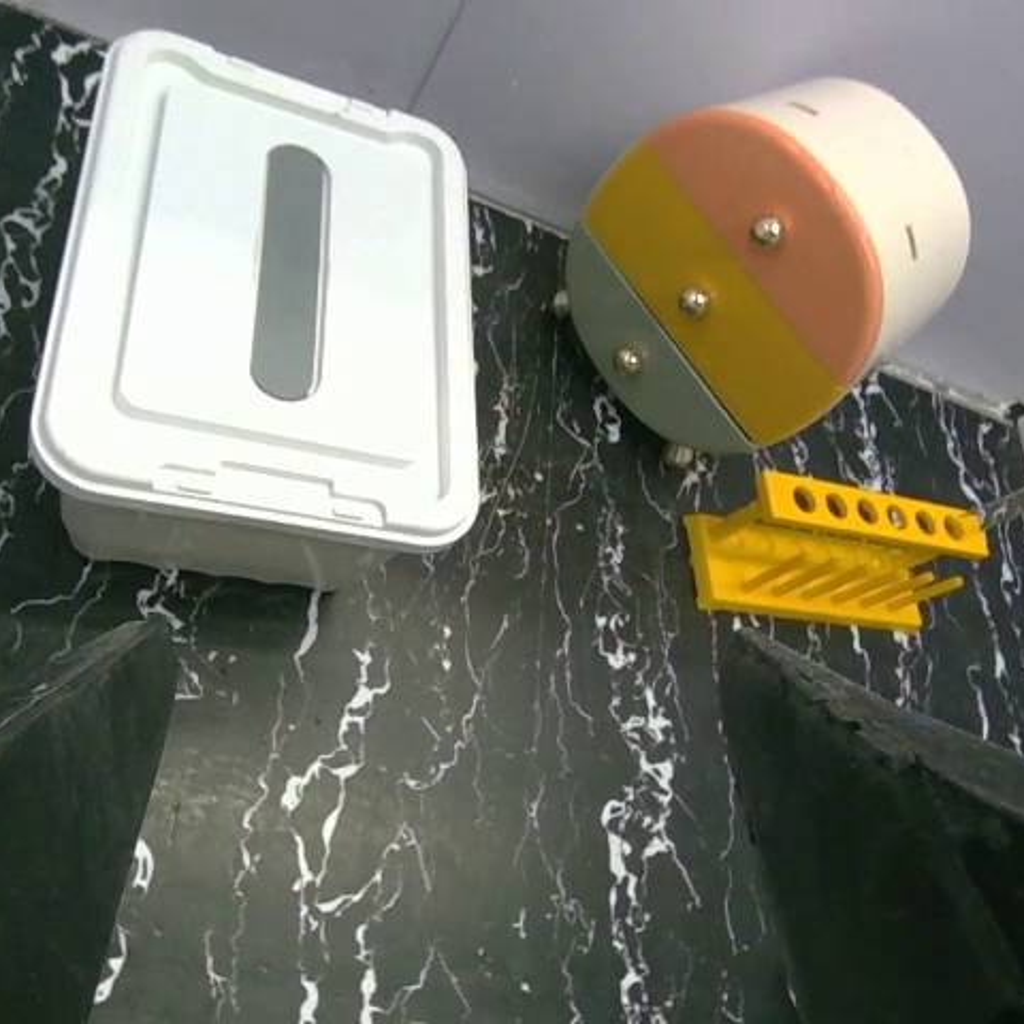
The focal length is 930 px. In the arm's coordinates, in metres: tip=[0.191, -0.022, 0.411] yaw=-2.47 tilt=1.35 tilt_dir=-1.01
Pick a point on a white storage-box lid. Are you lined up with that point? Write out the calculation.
White storage-box lid: pixel (254, 378)
Spot straight below the gripper: (116, 855)
Gap right in the image ≈ 0.014 m
Gap up in the image ≈ 0.205 m
Image right, in the arm's axes = (cos(yaw), sin(yaw)) = (cos(-2.47), sin(-2.47)) = (-0.783, -0.622)
Image up, in the arm's axes = (-sin(yaw), cos(yaw)) = (0.622, -0.783)
Move = gap right × image right + gap up × image up = 0.014 × (-0.783, -0.622) + 0.205 × (0.622, -0.783) = (0.117, -0.169) m
New position = tip + move = (0.191, -0.022) + (0.117, -0.169) = (0.308, -0.191) m
Distance to move = √(0.117² + (-0.169)²) = 0.206 m
Lined up (within 0.02 m)? 0.206 ≥ 0.02, so no
